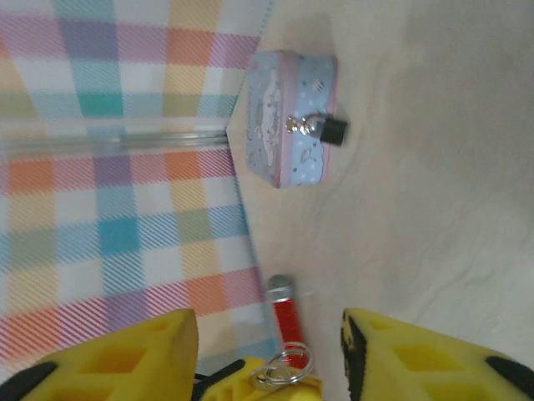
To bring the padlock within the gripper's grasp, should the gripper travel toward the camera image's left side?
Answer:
no
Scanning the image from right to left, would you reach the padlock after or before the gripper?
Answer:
before
